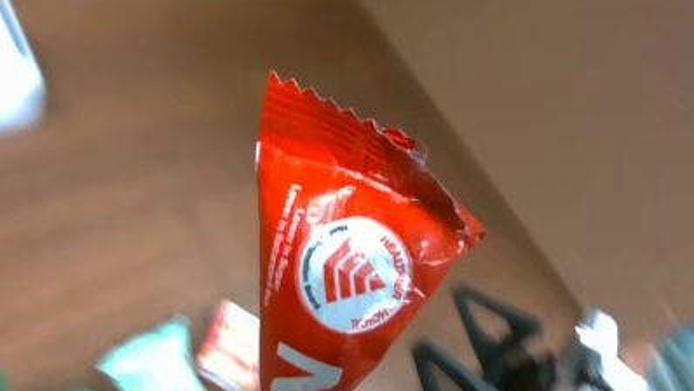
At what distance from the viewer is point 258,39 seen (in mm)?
778

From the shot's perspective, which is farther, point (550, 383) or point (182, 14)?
point (182, 14)

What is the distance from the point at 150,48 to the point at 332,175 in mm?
636

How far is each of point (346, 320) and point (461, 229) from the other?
0.022m

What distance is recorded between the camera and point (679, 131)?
755mm

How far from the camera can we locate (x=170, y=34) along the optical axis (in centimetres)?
68.1

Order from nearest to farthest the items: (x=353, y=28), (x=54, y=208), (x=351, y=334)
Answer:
(x=351, y=334) → (x=54, y=208) → (x=353, y=28)

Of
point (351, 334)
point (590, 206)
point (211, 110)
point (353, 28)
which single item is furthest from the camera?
point (353, 28)

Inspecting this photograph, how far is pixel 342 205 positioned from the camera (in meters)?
0.077

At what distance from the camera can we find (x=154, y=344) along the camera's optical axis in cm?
44.9

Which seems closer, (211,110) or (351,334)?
(351,334)

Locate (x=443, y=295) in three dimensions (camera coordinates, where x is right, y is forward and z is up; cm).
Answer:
(12.4, 74.1, -13.1)

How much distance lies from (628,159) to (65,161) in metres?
0.709

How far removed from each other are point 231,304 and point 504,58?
585mm

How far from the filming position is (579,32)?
803mm

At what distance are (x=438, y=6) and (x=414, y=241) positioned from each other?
908 millimetres

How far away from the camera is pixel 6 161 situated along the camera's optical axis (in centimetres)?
48.0

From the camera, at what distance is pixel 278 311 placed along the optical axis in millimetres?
77

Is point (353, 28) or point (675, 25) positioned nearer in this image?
point (675, 25)

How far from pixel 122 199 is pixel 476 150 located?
0.596 meters

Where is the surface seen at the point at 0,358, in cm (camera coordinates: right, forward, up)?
(-26.1, 40.1, -12.3)

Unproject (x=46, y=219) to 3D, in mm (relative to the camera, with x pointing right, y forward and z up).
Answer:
(-263, 476, -20)

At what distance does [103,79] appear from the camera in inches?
23.12
